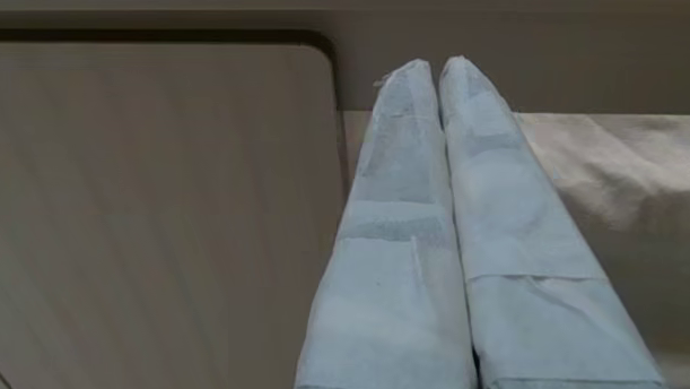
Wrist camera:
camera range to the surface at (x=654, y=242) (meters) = 0.757
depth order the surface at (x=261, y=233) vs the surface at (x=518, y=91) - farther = surface at (x=261, y=233)
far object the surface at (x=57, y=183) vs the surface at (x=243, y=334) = surface at (x=243, y=334)
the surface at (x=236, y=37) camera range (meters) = 0.470
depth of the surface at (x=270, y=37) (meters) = 0.468
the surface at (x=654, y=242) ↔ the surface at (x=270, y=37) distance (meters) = 0.492
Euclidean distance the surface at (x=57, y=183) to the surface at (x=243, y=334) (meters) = 0.244
